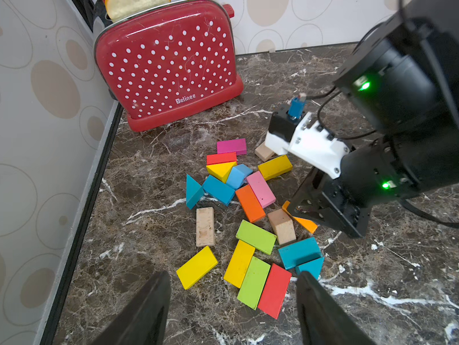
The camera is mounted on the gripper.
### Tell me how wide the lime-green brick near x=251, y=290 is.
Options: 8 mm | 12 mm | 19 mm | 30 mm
30 mm

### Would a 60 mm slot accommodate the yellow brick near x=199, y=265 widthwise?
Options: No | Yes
Yes

